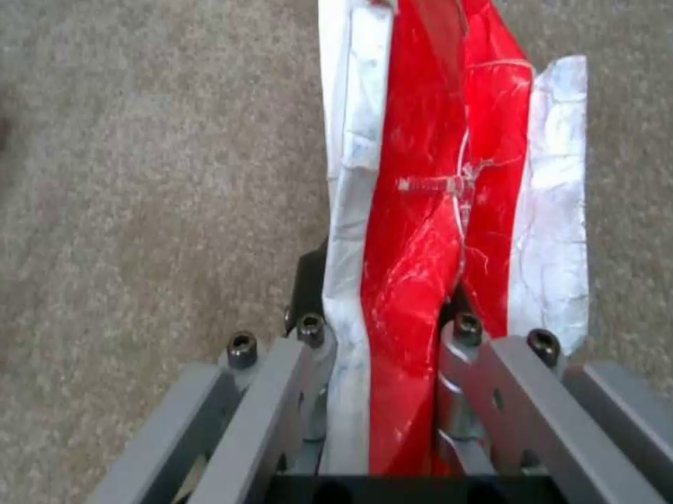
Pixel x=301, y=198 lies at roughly 158 mm from the camera.
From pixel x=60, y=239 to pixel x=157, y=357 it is 70 mm.
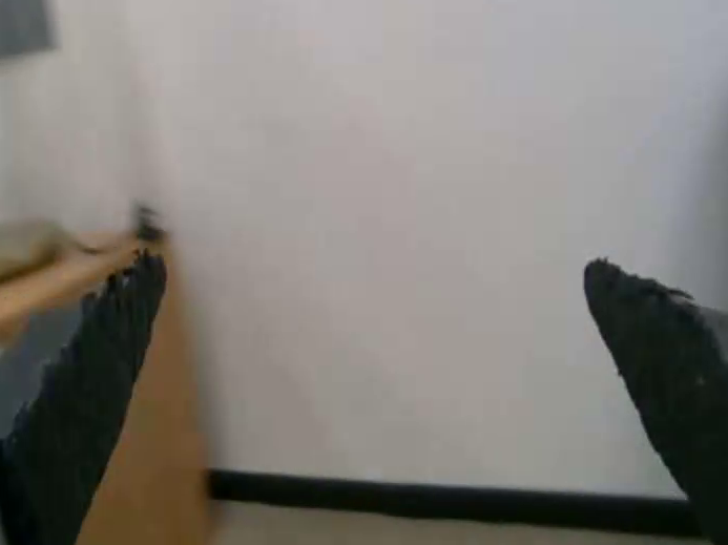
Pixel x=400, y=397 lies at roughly 870 mm from the camera.
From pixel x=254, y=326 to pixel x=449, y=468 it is 386 mm.
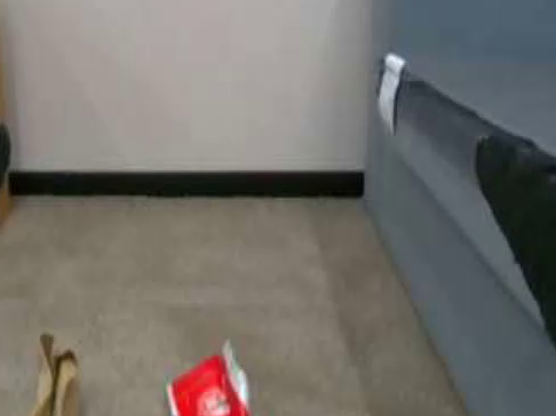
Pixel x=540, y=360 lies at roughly 556 mm from the camera.
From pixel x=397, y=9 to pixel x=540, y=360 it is 665 mm.
